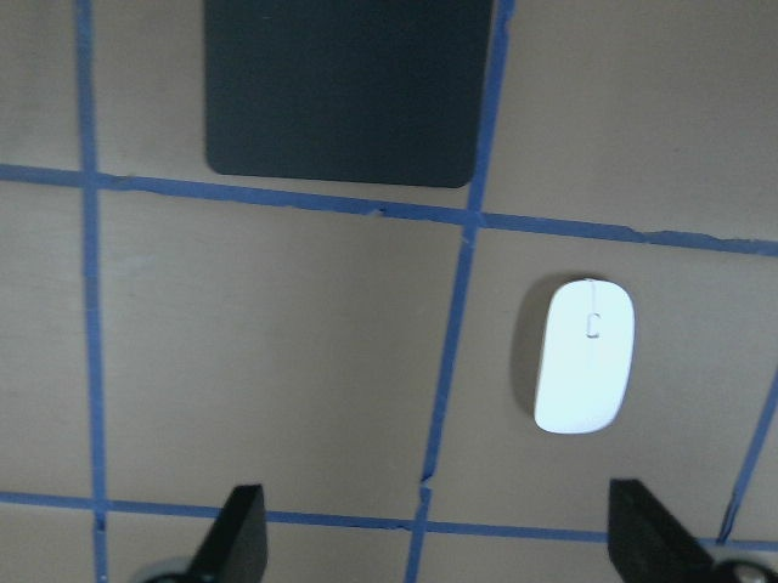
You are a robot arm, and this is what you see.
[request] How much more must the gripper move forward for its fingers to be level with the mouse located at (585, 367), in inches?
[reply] About 8.2 inches, forward only.
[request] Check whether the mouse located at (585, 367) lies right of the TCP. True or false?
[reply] true
